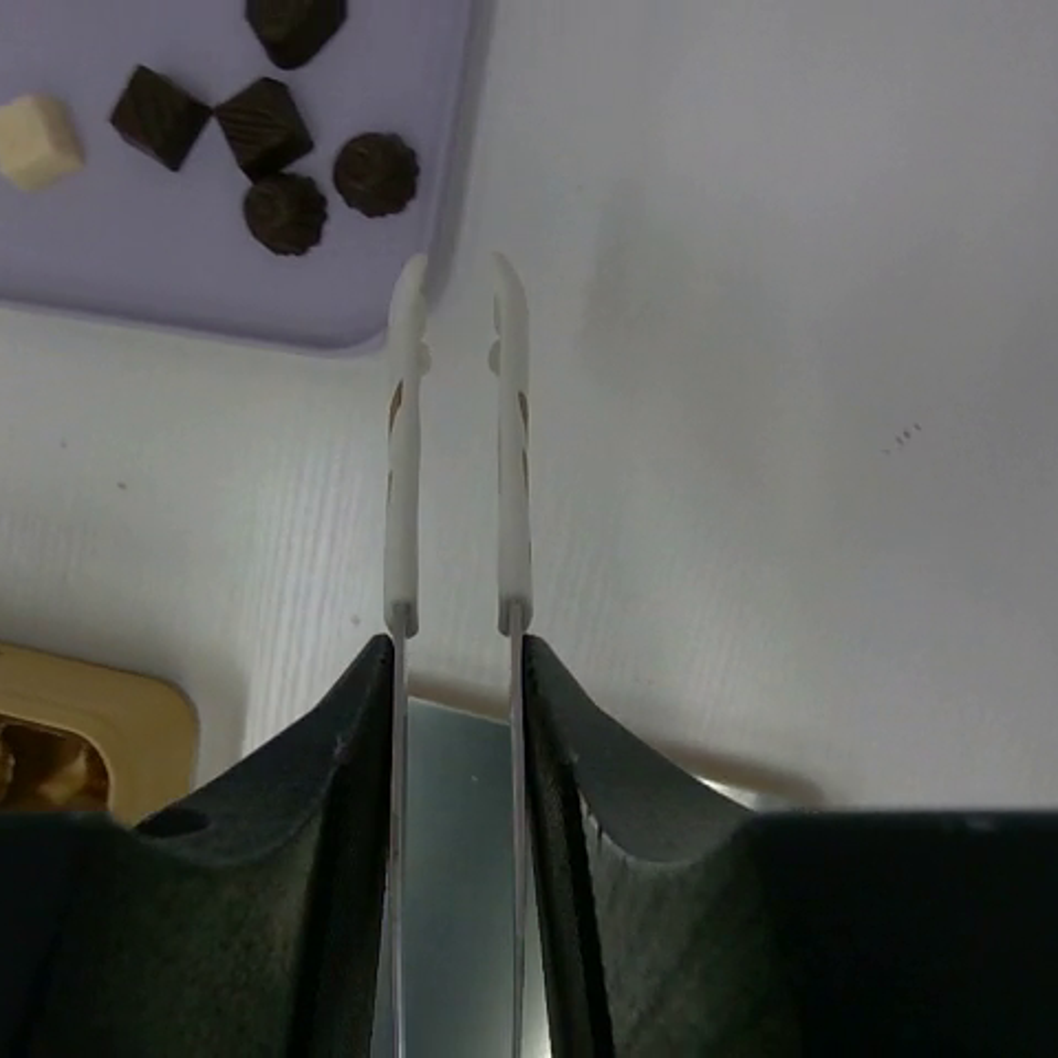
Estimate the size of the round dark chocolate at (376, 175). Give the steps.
Actual span ≈ 2.9 cm
Edge pixels: (333, 175), (417, 175)
Apparent span = 417 - 333 = 84 px
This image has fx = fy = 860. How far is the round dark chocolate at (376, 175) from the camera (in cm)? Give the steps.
Depth = focal length × actual span / apparent span = 860 × 2.9 / 84 = 29.7 cm
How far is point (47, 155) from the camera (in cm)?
30.8
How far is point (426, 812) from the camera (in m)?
0.321
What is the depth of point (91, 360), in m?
0.330
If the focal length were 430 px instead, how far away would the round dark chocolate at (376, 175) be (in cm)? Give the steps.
Depth = focal length × actual span / apparent span = 430 × 2.9 / 84 = 14.8 cm
